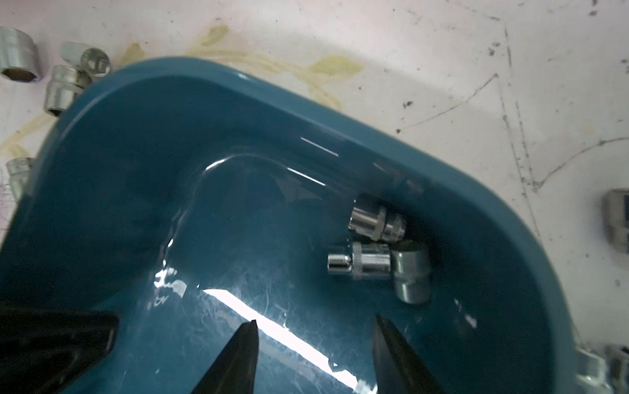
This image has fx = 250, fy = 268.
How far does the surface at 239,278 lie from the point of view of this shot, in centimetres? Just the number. 13.9
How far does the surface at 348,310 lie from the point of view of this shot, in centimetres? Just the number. 13.1
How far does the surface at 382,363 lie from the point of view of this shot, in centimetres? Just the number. 8.5
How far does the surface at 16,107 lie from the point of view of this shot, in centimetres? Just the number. 16.8
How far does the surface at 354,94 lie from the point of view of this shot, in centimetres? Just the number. 13.6
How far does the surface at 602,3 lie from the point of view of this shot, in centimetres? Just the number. 12.0
